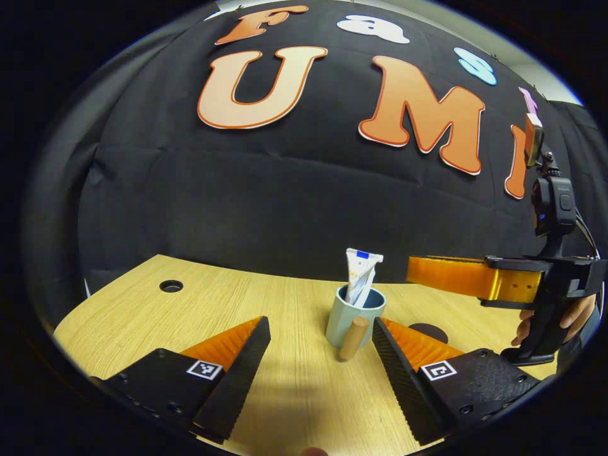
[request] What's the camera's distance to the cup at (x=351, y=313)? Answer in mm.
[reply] 255 millimetres
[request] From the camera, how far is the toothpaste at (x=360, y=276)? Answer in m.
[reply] 0.278 metres
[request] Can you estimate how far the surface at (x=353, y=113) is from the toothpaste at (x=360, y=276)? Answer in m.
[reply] 0.393 metres
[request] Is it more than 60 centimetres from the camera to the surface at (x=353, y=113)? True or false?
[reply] false
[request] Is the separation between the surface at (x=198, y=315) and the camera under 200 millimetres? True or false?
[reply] false
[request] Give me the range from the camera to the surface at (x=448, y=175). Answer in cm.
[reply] 42.9 centimetres
